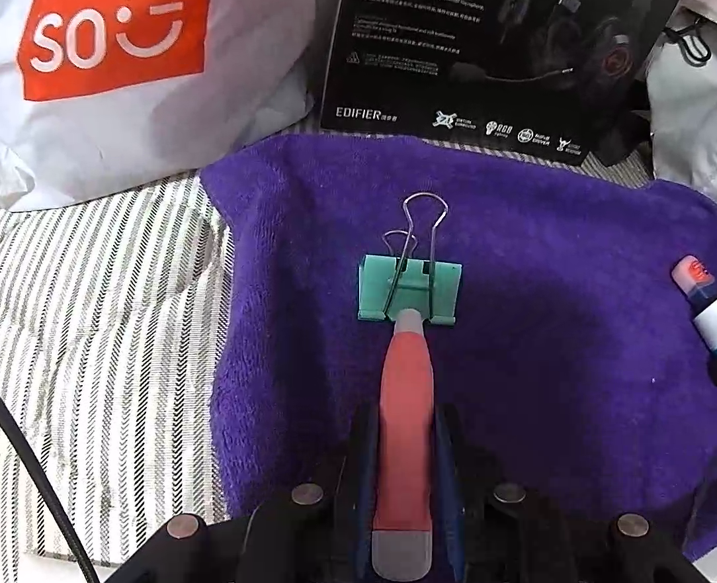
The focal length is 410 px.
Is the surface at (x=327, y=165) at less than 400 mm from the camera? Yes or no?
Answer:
yes
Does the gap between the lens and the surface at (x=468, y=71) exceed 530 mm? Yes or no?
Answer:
no
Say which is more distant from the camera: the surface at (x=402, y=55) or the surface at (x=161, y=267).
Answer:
the surface at (x=402, y=55)
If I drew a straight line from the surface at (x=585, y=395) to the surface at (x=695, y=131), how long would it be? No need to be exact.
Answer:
~248 mm
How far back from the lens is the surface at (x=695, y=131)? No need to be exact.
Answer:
~221 mm
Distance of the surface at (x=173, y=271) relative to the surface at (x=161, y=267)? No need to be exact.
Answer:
~8 mm
